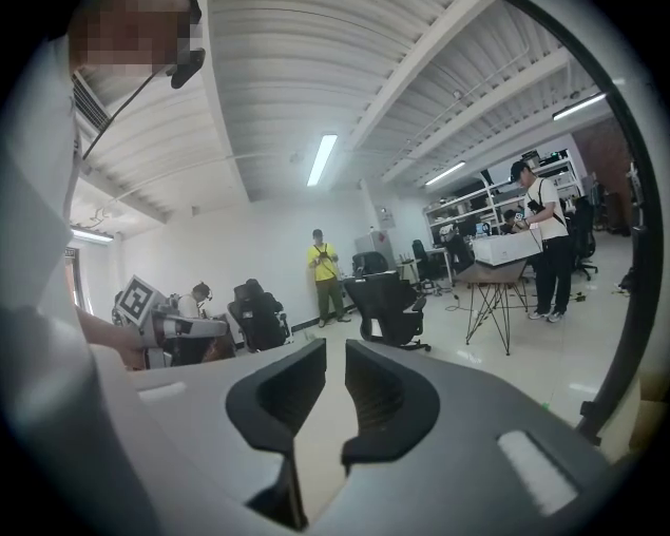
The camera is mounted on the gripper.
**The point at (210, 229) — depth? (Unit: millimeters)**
about 2533 mm

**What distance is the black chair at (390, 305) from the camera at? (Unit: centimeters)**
about 116.3 cm

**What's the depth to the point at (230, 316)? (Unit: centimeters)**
about 256.1 cm

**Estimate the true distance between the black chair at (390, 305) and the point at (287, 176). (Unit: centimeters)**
about 280.5 cm

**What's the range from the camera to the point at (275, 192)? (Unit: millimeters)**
about 3000 mm

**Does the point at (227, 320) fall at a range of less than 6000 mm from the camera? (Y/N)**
Y

